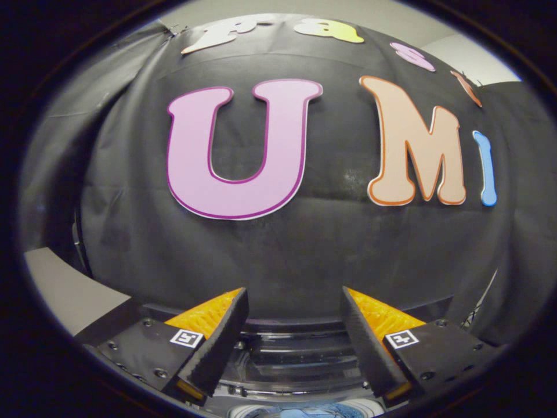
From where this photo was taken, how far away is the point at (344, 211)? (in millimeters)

Approx. 308mm

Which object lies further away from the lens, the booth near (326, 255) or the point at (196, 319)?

The booth near (326, 255)

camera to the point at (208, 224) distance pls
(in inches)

Approx. 13.2in

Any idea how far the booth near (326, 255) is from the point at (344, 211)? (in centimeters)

Approx. 9.6cm

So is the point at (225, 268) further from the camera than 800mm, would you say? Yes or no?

No

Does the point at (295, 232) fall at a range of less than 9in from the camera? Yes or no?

No

